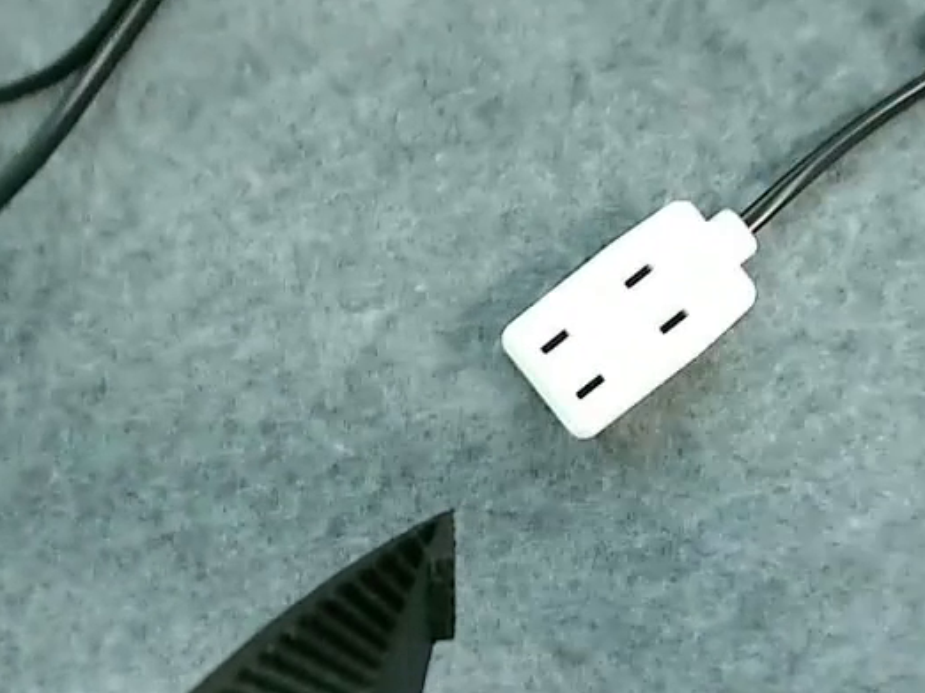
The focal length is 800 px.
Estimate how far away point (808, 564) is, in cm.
18.3
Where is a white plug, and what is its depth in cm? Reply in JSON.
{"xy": [667, 288], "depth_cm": 16.3}
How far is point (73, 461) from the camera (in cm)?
19.8
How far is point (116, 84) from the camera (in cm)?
19.0
